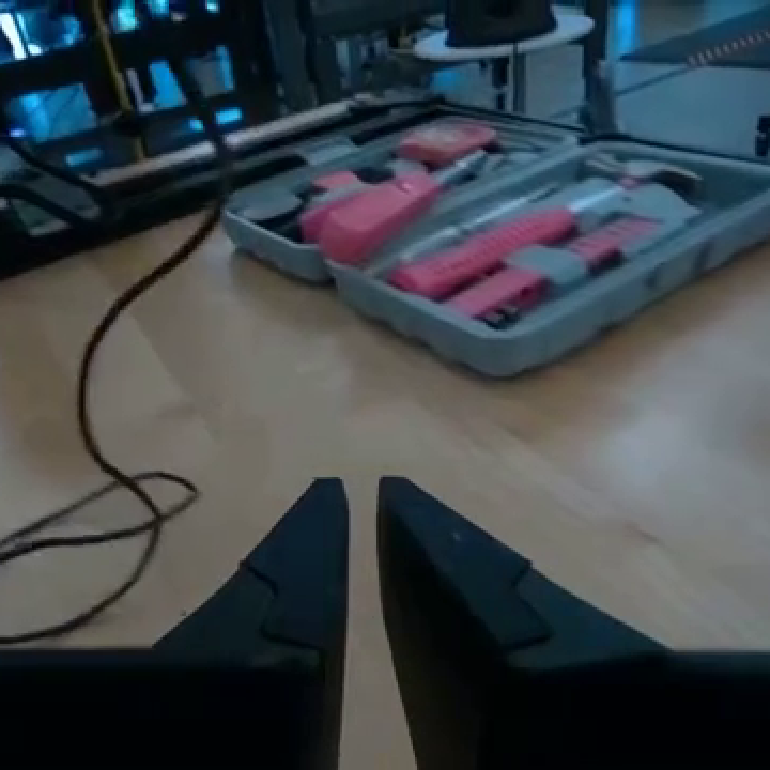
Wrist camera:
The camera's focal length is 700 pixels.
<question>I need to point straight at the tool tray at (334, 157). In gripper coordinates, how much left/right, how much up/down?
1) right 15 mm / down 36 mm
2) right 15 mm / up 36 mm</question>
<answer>2</answer>
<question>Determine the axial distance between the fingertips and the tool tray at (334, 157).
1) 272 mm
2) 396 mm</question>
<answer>2</answer>
